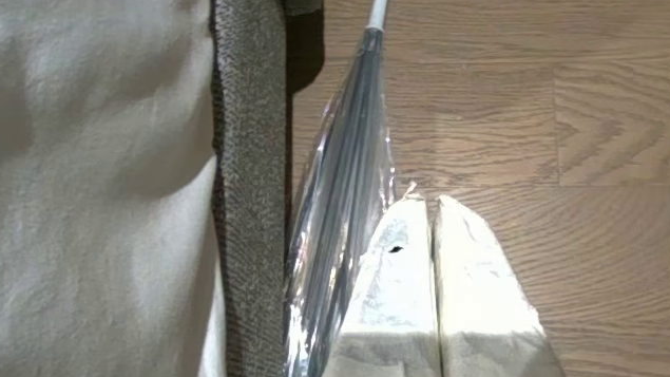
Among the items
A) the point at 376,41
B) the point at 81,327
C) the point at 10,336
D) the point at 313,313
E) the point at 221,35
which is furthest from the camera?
the point at 376,41

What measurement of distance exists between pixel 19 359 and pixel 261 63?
0.897ft

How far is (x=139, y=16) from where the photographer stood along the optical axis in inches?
9.98

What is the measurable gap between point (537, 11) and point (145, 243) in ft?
1.724

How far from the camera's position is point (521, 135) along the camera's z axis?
62.9 centimetres

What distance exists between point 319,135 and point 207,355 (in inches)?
13.11

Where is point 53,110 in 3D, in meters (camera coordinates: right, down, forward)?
(-0.079, -0.021, 0.197)

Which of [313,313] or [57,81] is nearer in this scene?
[57,81]

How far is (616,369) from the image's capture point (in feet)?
1.868

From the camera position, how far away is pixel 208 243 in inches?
11.97

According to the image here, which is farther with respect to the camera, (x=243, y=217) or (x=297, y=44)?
(x=297, y=44)

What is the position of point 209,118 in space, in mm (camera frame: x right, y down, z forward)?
(-57, -31, 317)

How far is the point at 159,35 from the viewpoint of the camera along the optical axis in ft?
0.879

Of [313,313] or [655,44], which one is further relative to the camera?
[655,44]

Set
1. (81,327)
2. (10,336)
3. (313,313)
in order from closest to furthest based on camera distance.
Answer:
(10,336) < (81,327) < (313,313)

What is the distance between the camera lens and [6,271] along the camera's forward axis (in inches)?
6.76

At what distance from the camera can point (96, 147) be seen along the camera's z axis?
0.219m

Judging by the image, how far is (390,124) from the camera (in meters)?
0.639

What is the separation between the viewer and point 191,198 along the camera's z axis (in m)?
0.289

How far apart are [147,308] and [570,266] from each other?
1.474 ft

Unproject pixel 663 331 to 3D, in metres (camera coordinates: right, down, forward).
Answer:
(0.287, 0.124, 0.576)

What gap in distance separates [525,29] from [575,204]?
17.5 cm

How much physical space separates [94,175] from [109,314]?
0.044 metres
